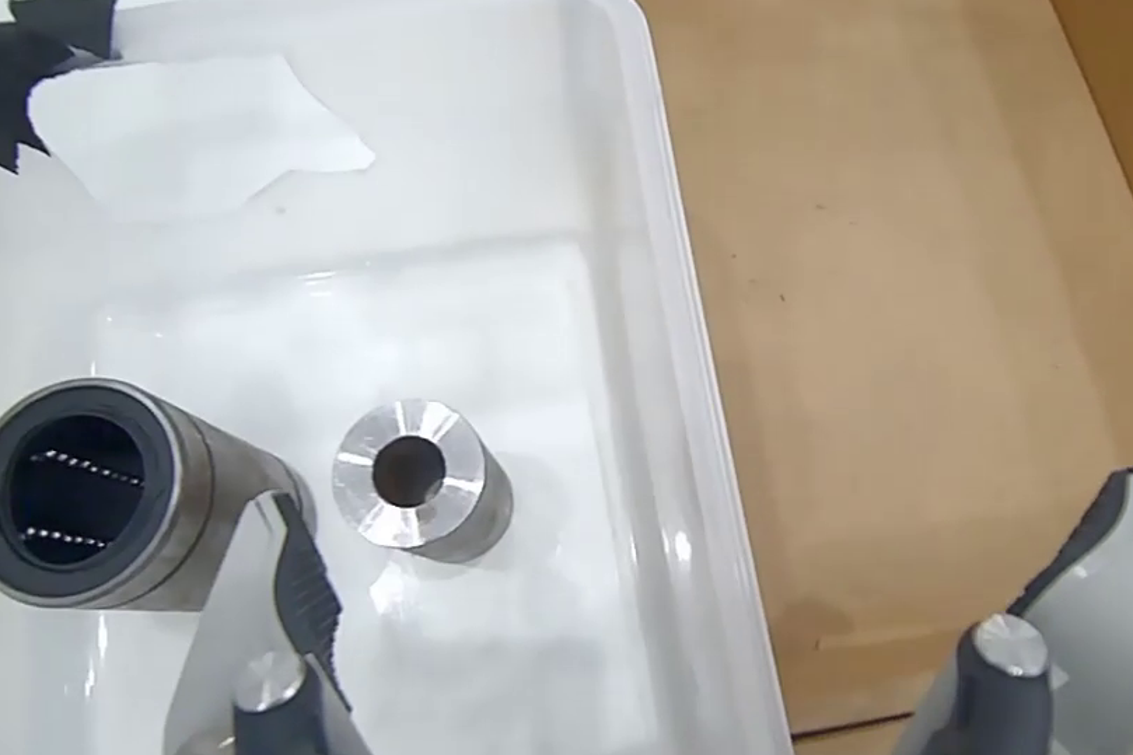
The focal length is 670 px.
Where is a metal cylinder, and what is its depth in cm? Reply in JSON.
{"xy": [104, 493], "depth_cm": 17.2}
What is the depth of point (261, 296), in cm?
22.7
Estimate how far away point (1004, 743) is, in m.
0.07
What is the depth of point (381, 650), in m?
0.20
